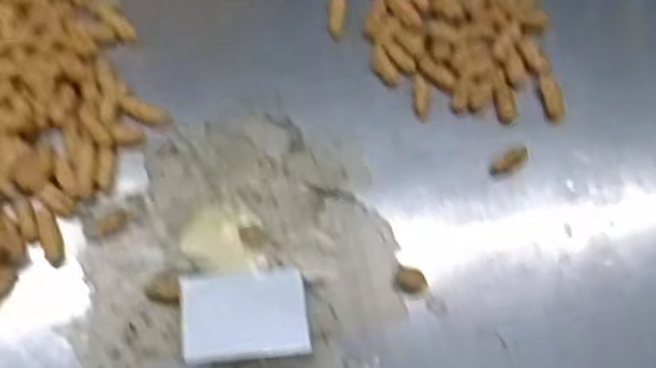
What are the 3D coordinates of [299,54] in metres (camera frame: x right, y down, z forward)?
(-0.023, -0.102, 0.669)

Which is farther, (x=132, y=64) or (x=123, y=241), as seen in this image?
(x=132, y=64)

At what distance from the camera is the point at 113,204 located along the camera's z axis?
1.957ft

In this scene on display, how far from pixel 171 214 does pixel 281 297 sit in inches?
4.09

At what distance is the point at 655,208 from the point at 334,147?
23.2 cm

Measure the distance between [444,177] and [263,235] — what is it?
13.8cm

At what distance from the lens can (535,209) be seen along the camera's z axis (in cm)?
61.0

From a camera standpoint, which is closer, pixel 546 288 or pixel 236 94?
pixel 546 288

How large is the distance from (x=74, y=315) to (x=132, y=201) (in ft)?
0.30

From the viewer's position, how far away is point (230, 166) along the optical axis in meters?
0.62

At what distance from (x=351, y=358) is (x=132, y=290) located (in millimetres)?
152

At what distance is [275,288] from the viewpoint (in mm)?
561

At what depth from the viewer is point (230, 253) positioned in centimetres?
59.1

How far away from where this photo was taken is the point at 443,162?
0.63 metres

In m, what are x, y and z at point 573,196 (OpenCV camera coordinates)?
(0.175, 0.009, 0.615)

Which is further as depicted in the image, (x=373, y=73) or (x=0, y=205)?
(x=373, y=73)

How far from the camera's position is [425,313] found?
1.886 feet

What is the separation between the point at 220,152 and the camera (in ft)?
2.06

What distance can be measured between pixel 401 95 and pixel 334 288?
16.2 centimetres

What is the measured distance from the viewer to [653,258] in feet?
1.96

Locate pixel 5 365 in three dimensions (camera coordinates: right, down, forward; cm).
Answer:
(-20.9, 11.8, 54.7)
